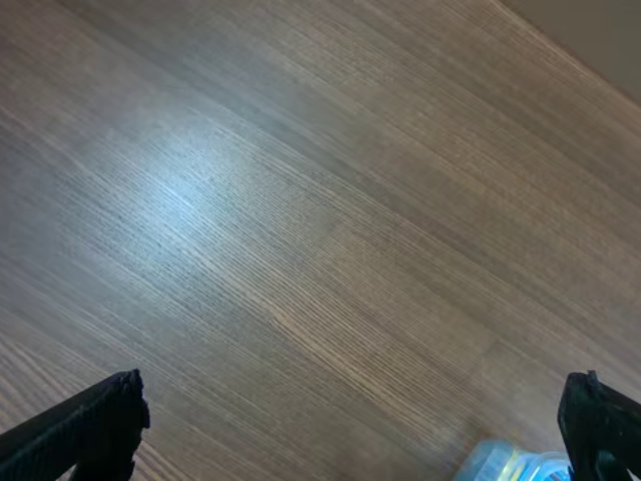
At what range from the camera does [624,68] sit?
1.382 feet

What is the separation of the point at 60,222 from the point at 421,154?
306 millimetres

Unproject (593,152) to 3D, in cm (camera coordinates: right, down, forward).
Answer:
(26.7, -8.6, 40.1)

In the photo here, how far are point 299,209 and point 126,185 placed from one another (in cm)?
14.3

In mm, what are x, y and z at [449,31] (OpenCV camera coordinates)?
(129, -208, 421)

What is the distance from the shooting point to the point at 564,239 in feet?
1.247

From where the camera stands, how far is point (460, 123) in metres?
0.400

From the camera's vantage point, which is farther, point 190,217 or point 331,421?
point 190,217

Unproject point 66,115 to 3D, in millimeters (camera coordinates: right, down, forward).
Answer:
(-212, -105, 379)

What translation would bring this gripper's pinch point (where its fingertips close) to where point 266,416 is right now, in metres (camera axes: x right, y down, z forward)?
(-0.048, 0.100, 0.240)

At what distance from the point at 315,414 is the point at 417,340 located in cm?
10.0

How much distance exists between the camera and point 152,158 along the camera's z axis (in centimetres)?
37.5

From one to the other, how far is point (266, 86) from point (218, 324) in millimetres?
213

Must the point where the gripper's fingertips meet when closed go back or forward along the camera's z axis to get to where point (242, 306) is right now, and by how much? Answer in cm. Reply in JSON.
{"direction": "forward", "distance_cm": 25.7}

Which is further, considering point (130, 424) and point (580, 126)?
point (580, 126)

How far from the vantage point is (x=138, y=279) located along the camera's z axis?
352 mm

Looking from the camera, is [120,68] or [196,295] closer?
[196,295]

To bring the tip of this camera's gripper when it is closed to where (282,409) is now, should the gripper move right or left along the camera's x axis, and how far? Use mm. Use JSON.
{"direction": "left", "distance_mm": 36}

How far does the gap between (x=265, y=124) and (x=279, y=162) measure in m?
0.037

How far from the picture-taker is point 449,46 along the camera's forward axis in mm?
417

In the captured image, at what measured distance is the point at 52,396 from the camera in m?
0.331

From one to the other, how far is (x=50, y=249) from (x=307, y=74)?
0.852 ft

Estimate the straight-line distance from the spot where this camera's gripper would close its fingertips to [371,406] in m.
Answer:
0.266

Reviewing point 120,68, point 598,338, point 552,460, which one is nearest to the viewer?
point 552,460

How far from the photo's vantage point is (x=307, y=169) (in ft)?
1.250

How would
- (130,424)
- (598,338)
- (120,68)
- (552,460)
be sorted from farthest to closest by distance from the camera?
(120,68) → (598,338) → (552,460) → (130,424)

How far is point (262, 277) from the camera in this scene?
358 millimetres
